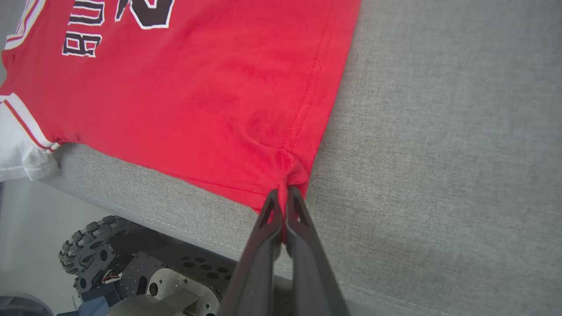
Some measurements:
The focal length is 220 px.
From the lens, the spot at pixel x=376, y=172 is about 129 millimeters away.
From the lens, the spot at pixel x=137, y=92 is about 175 millimeters away.
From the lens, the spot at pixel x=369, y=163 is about 131 millimeters away.
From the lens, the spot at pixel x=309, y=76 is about 139 millimeters away.
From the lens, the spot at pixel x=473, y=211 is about 111 millimeters away.
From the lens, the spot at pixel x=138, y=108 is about 174 millimeters away.
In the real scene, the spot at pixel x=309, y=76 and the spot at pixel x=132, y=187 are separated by 175 millimeters, point to point.
